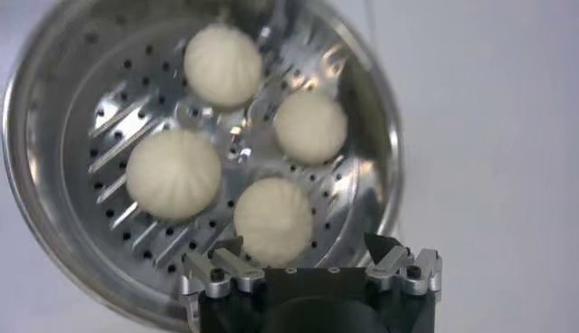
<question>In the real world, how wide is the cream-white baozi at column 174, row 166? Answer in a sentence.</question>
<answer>The cream-white baozi at column 174, row 166 is roughly 0.072 m across.</answer>
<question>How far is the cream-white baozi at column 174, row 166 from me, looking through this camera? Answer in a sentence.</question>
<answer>Along the camera's viewing axis, the cream-white baozi at column 174, row 166 is 0.228 m out.</answer>
